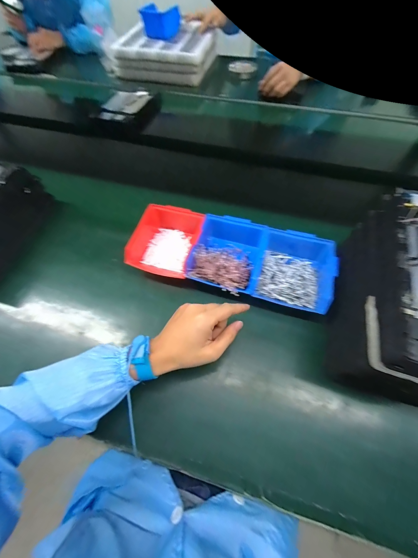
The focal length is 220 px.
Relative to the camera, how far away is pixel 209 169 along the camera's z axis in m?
0.80

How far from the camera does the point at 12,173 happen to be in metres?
0.45

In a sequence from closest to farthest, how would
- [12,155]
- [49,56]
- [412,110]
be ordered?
[412,110], [12,155], [49,56]

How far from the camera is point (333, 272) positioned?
37.7 cm

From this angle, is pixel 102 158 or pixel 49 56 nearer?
pixel 102 158

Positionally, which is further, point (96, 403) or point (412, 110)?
point (412, 110)

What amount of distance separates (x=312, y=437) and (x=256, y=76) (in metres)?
1.15

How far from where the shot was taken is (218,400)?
342 millimetres

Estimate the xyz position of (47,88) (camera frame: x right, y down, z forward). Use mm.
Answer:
(-772, -908, 1070)

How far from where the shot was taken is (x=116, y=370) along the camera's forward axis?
28.5 centimetres

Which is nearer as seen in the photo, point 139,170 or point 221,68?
point 139,170

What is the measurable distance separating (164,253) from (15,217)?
1.077 feet

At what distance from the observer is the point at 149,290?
0.46 m

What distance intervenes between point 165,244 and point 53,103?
1.30m

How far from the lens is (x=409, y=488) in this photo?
0.947 ft

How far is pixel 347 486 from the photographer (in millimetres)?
295

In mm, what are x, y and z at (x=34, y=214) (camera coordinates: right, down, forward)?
(-389, -143, 502)

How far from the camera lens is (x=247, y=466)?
30.5cm

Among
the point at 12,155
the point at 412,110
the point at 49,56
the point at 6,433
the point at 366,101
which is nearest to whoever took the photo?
the point at 6,433

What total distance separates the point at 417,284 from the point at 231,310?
0.21 m

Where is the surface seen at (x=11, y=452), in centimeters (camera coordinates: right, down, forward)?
(-22.4, 19.7, 25.5)

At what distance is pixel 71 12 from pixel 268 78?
928mm

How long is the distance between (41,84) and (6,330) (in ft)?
4.17
